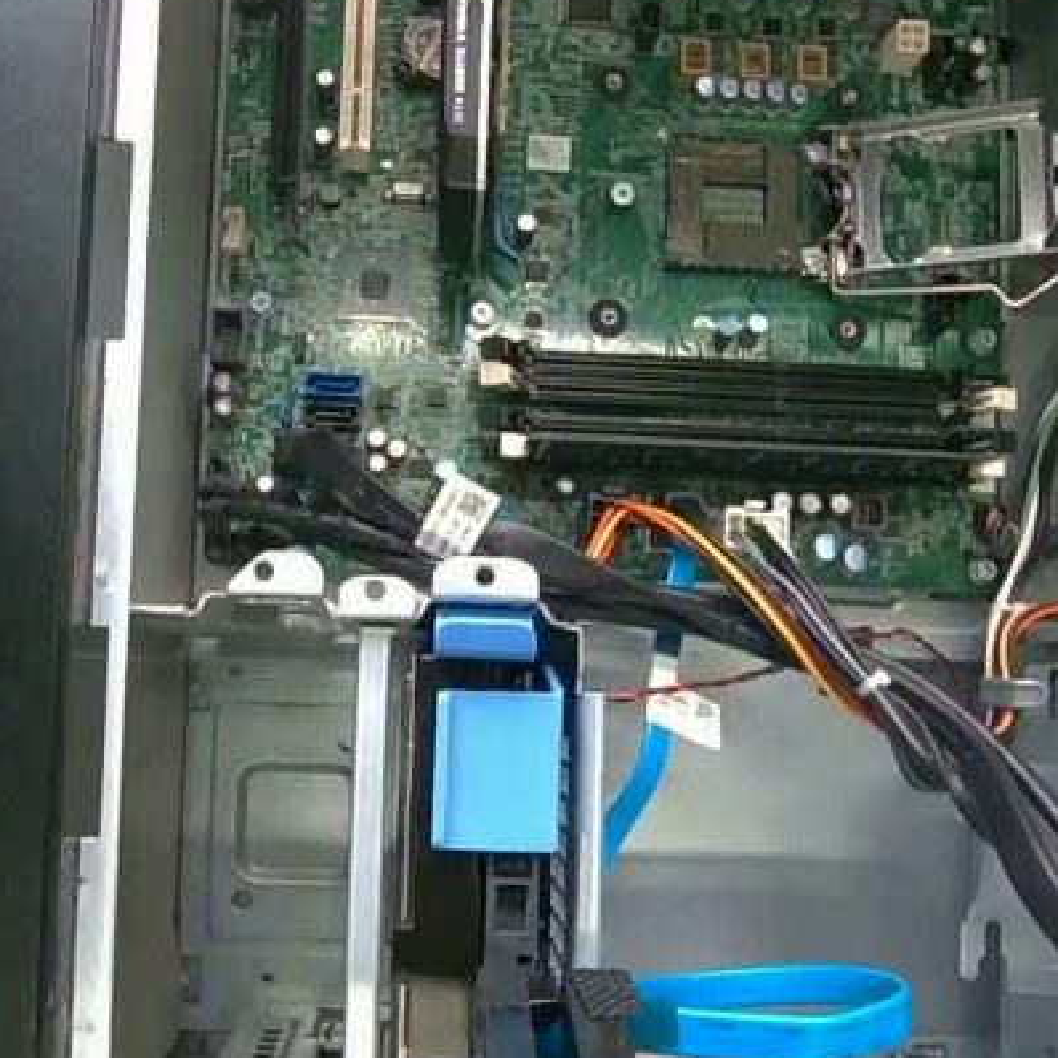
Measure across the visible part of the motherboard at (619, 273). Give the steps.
Actual size ≈ 23.4 cm
Edges: (215, 268), (983, 278)
Size in the image = √((983 - 215)² + (278 - 268)²) = 768 px
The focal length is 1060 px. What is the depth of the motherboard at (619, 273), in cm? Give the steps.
Distance from the camera = focal length · actual size / size in the image = 1060 · 23.4 / 768 = 32.3 cm
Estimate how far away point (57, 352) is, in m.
0.16
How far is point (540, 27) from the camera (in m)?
0.33
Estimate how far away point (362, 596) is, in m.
0.17
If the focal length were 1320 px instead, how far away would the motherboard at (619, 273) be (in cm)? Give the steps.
Distance from the camera = focal length · actual size / size in the image = 1320 · 23.4 / 768 = 40.2 cm
